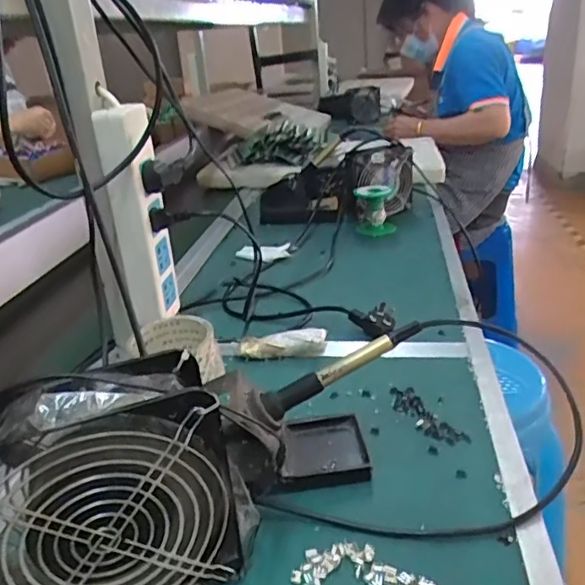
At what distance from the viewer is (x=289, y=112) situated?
2152mm

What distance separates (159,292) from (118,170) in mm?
133

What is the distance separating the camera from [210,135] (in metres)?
1.791

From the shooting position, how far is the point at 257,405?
0.427 meters

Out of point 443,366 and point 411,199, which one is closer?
point 443,366

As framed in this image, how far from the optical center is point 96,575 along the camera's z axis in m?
0.319

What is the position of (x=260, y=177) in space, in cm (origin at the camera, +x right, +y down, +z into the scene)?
(-7.4, -27.0, 132.8)

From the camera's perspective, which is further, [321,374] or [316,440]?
[316,440]

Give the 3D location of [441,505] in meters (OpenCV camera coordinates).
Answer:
(0.107, 0.153, 0.407)

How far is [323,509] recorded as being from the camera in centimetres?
41.1

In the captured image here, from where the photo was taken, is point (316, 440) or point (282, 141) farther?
point (282, 141)

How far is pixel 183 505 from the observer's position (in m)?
0.323

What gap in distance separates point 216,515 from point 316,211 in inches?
30.94

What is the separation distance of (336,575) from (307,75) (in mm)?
2663

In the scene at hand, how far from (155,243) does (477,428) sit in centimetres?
35.5

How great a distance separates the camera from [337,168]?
108.9cm

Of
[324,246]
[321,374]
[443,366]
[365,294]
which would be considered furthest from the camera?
[324,246]

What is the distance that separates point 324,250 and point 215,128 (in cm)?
99.6

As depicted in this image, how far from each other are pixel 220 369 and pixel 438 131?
1.287 m

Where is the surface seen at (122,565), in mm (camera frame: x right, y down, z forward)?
(-97, 154, 321)

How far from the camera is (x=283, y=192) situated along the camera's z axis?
1.074 metres

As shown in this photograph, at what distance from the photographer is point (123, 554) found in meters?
0.318

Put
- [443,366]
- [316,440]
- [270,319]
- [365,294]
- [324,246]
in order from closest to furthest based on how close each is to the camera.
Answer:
[316,440], [443,366], [270,319], [365,294], [324,246]
